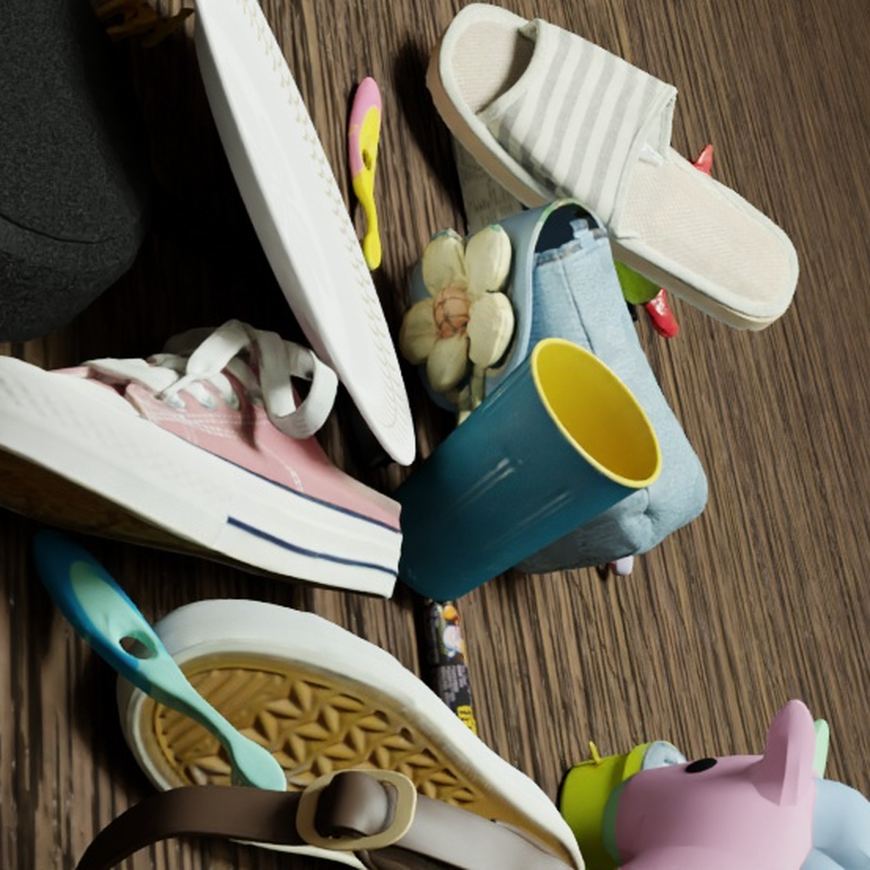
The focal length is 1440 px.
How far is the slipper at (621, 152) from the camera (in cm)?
86.4
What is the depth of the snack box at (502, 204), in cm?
92.2
